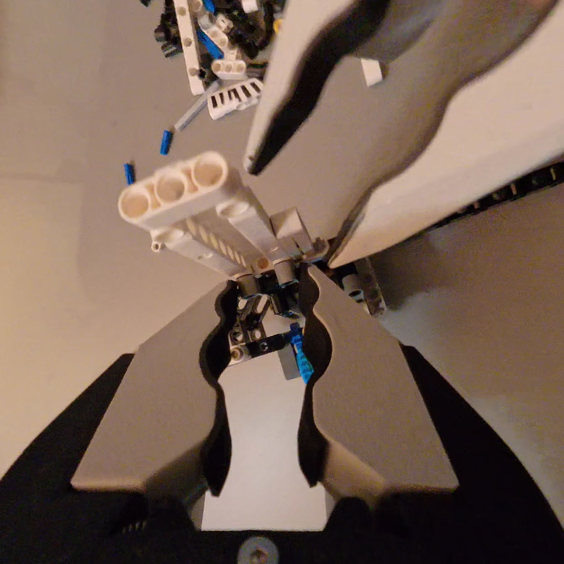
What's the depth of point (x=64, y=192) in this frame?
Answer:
about 29.1 centimetres
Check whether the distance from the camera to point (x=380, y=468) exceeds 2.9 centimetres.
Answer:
yes
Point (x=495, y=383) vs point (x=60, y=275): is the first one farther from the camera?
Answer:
no
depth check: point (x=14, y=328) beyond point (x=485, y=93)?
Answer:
yes
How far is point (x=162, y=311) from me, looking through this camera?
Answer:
about 26.2 centimetres
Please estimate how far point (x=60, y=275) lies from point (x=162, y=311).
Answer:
about 10.9 centimetres
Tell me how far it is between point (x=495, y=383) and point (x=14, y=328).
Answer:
about 38.7 centimetres
